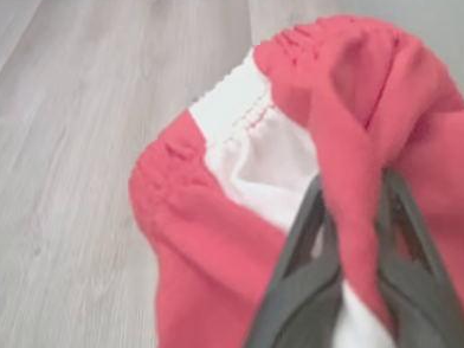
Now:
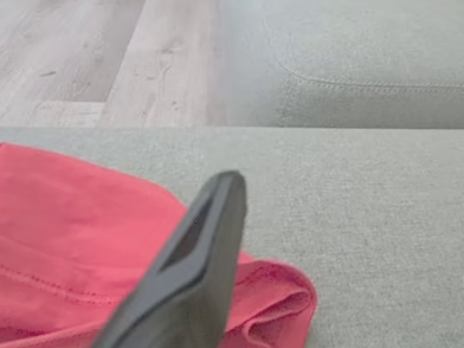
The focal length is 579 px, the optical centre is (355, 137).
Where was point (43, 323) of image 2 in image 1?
out of view
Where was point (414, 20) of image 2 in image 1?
out of view
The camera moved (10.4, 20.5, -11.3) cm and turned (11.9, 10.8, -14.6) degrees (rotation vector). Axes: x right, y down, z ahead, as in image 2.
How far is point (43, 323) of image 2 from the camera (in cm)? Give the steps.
In image 1: out of view, so can't triangulate
Depth by eye ≈ 21.3 cm
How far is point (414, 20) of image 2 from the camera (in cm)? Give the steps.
In image 1: out of view, so can't triangulate
Depth by eye ≈ 78.7 cm
